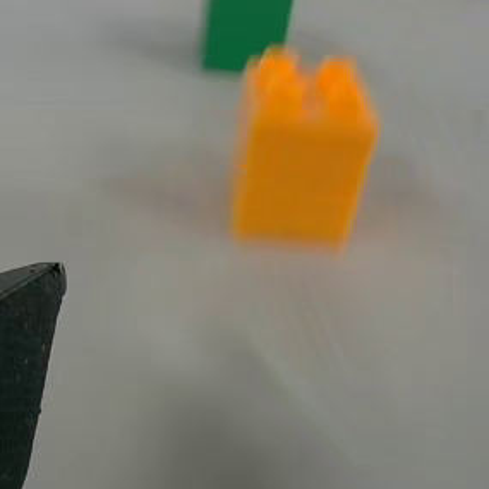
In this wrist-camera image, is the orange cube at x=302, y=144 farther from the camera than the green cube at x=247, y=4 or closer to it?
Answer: closer
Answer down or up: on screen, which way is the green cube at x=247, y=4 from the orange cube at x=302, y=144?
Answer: up
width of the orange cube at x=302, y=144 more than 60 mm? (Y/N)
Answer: N
